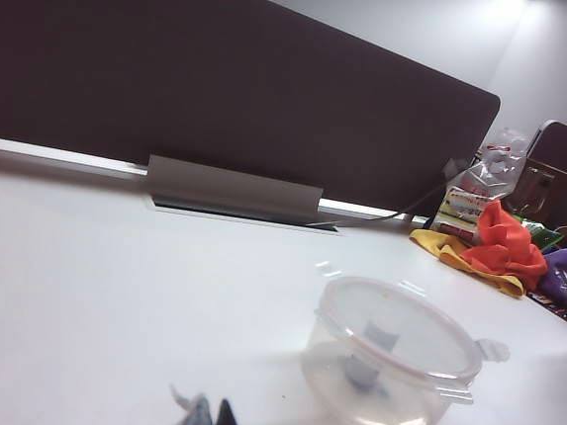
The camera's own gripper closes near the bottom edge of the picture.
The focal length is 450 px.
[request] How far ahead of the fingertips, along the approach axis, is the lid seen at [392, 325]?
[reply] 29cm
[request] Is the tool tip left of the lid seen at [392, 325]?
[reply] yes
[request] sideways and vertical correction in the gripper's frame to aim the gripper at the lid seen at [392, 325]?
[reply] right: 14cm; down: 22cm
